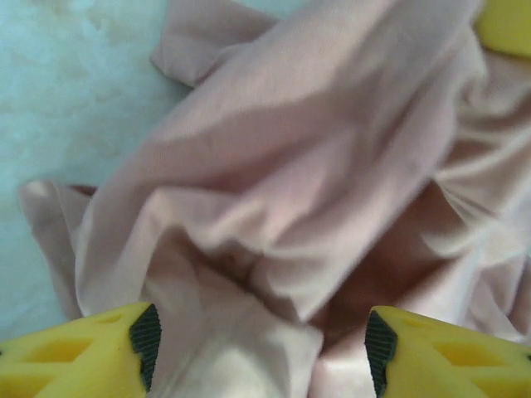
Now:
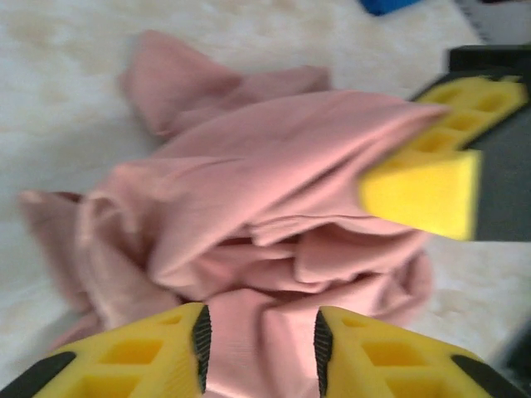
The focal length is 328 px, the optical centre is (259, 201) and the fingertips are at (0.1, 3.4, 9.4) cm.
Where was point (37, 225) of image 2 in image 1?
[43, 223]
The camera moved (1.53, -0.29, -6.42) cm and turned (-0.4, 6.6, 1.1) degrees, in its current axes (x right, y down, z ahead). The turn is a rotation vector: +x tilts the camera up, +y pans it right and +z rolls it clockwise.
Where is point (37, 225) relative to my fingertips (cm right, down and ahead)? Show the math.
In image 1: (43, 223)
Lens distortion: small
Without the rotation = (43, 223) rotated by (0.4, -6.6, -1.1) degrees = (-15, 227)
Shift in x = -15 − 37 = -52 px
Pixels from centre = -15 − 259 = -274 px
Depth = (focal length × move right − pixels from centre × move ahead) ÷ shift = (328 × 1.53 − (-274) × (-6.42)) ÷ (-52) = (501.84 − 1759.08) ÷ (-52) = -1257.24 ÷ (-52) = 24.2 cm
Right of the camera ≈ -16.6 cm
Down from the camera ≈ 1.8 cm
Offset = (right, down, depth) − fingertips = (-16.6, 1.8, 24.2) − (0.1, 3.4, 9.4) = (-16.7, -1.6, 14.8) cm
If I closed now, would that point be between the fingertips? no
